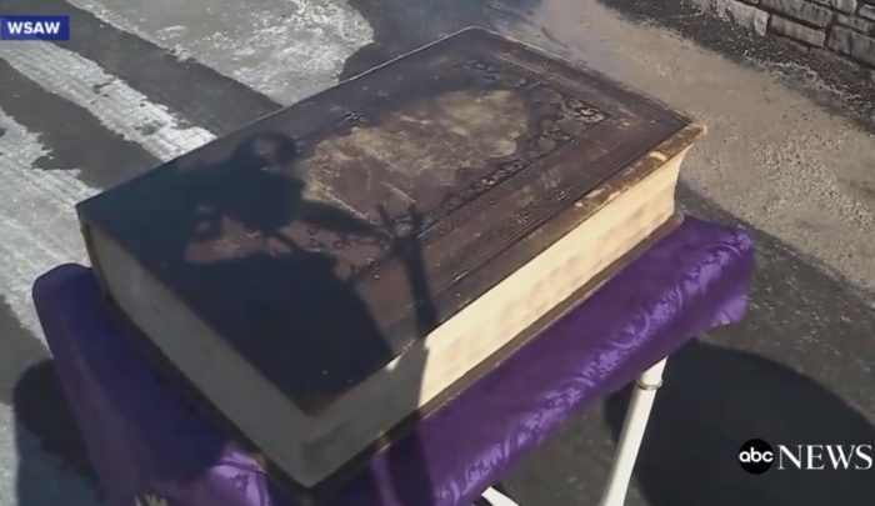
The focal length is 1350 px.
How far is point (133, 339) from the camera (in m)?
0.73
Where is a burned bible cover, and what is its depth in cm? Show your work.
Position in the image: (383, 239)
Edges: (148, 334), (688, 119)
Size in the image = √((688 - 148)² + (334 - 119)²) = 581 px
True size ≈ 30.0 cm
Depth = focal length · true size / size in the image = 1350 · 30.0 / 581 = 69.7 cm
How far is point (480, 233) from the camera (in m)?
0.69
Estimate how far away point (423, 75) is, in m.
0.81
